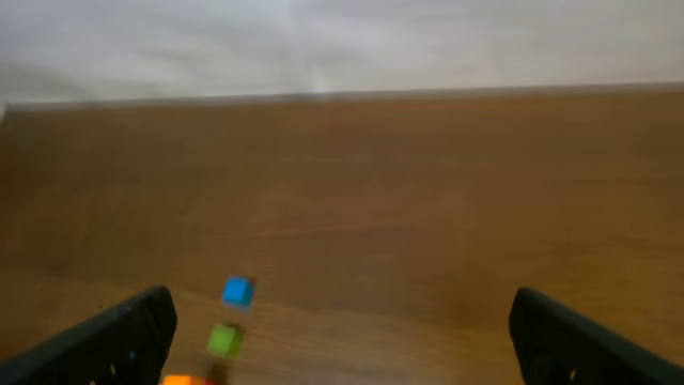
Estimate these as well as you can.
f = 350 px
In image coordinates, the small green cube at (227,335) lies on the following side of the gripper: left.
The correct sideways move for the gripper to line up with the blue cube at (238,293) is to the left.
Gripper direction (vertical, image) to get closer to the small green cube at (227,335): down.
